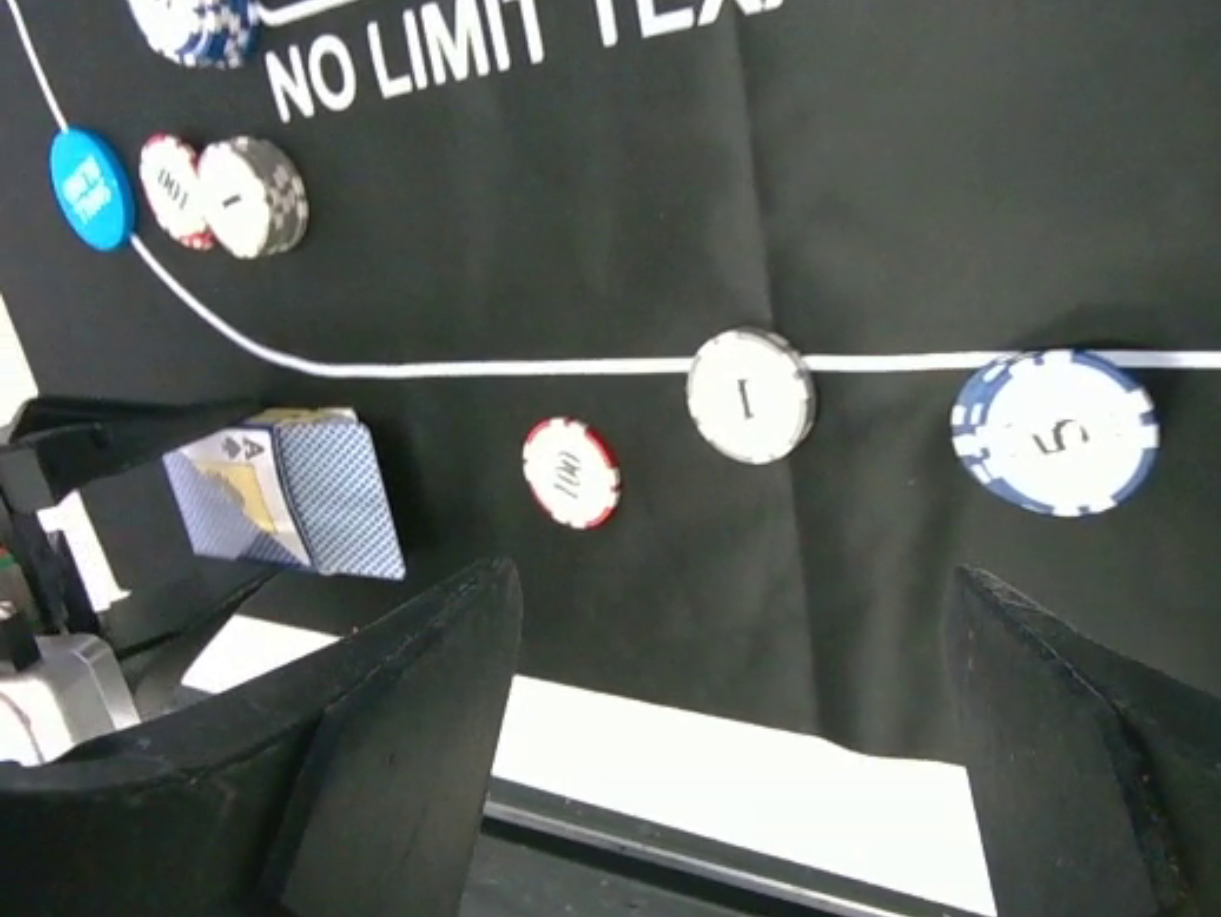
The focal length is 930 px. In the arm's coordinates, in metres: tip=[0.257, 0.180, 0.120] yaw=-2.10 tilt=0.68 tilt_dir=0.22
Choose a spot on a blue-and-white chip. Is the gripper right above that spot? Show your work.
Blue-and-white chip: at (1054, 432)
Spot straight below the gripper: (955, 387)
Offset right in the picture ≈ 0.031 m
Offset up in the picture ≈ 0.000 m
Picture right, in the arm's axes = (cos(yaw), sin(yaw)) = (cos(-2.10), sin(-2.10)) = (-0.505, -0.863)
Picture up, in the arm's axes = (-sin(yaw), cos(yaw)) = (0.863, -0.505)
Move = offset right × picture right + offset up × picture up = 0.031 × (-0.505, -0.863) + 0.000 × (0.863, -0.505) = (-0.016, -0.027) m
Target = tip + move = (0.257, 0.180) + (-0.016, -0.027) = (0.241, 0.153) m
Length of the move = √((-0.016)² + (-0.027)²) = 0.031 m
Lined up (within 0.02 m)? 0.031 ≥ 0.02, so no
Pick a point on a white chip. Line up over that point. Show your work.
White chip: at (750, 394)
Spot straight below the gripper: (955, 387)
Offset right in the picture ≈ -0.058 m
Offset up in the picture ≈ -0.010 m
Picture right, in the arm's axes = (cos(yaw), sin(yaw)) = (cos(-2.10), sin(-2.10)) = (-0.505, -0.863)
Picture up, in the arm's axes = (-sin(yaw), cos(yaw)) = (0.863, -0.505)
Move = offset right × picture right + offset up × picture up = -0.058 × (-0.505, -0.863) + (-0.010) × (0.863, -0.505) = (0.021, 0.055) m
Target = tip + move = (0.257, 0.180) + (0.021, 0.055) = (0.278, 0.235) m
Length of the move = √(0.021² + 0.055²) = 0.059 m
Lined up before the move (within 0.02 m)? 0.059 ≥ 0.02, so no
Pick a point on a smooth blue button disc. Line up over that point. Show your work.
Smooth blue button disc: at (90, 187)
Spot straight below the gripper: (955, 387)
Offset right in the picture ≈ -0.381 m
Offset up in the picture ≈ 0.033 m
Picture right, in the arm's axes = (cos(yaw), sin(yaw)) = (cos(-2.10), sin(-2.10)) = (-0.505, -0.863)
Picture up, in the arm's axes = (-sin(yaw), cos(yaw)) = (0.863, -0.505)
Move = offset right × picture right + offset up × picture up = -0.381 × (-0.505, -0.863) + 0.033 × (0.863, -0.505) = (0.221, 0.312) m
Target = tip + move = (0.257, 0.180) + (0.221, 0.312) = (0.478, 0.492) m
Length of the move = √(0.221² + 0.312²) = 0.382 m
Lined up before the move (within 0.02 m)? 0.382 ≥ 0.02, so no
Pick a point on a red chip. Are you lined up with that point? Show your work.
Red chip: at (571, 472)
Spot straight below the gripper: (955, 387)
Offset right in the picture ≈ -0.129 m
Offset up in the picture ≈ -0.050 m
Picture right, in the arm's axes = (cos(yaw), sin(yaw)) = (cos(-2.10), sin(-2.10)) = (-0.505, -0.863)
Picture up, in the arm's axes = (-sin(yaw), cos(yaw)) = (0.863, -0.505)
Move = offset right × picture right + offset up × picture up = -0.129 × (-0.505, -0.863) + (-0.050) × (0.863, -0.505) = (0.022, 0.137) m
Target = tip + move = (0.257, 0.180) + (0.022, 0.137) = (0.279, 0.317) m
Length of the move = √(0.022² + 0.137²) = 0.139 m
Lined up (within 0.02 m)? 0.139 ≥ 0.02, so no
